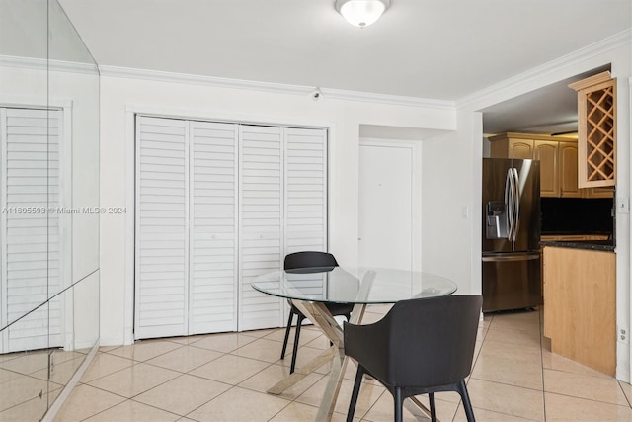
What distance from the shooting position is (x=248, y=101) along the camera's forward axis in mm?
3834

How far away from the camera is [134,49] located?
121 inches

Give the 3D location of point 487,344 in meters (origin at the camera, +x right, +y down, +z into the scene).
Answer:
(1.46, 1.14, 3.56)

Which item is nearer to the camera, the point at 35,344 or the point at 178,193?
the point at 35,344

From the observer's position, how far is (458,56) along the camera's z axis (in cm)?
316

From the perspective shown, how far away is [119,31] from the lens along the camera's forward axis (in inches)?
108

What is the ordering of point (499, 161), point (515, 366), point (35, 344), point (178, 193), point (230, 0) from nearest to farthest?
1. point (35, 344)
2. point (230, 0)
3. point (515, 366)
4. point (178, 193)
5. point (499, 161)

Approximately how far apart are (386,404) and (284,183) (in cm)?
222

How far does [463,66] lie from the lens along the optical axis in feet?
11.1

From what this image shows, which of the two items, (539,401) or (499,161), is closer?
(539,401)

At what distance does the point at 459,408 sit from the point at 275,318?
79.2 inches

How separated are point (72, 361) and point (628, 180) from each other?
3.71 m

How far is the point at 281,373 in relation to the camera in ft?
9.54

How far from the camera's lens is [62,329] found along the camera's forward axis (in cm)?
232

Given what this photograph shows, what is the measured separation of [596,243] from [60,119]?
3.70 meters

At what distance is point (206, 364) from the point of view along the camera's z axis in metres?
3.07

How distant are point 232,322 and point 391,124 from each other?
2.51 meters

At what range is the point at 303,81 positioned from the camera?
379cm

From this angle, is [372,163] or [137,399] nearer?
[137,399]

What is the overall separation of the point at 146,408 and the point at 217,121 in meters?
2.40

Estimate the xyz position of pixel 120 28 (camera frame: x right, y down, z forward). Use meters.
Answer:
(-1.26, -1.18, 2.71)

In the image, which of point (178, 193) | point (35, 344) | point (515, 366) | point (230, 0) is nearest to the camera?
point (35, 344)

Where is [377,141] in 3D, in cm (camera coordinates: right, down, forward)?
(74, -83, 500)
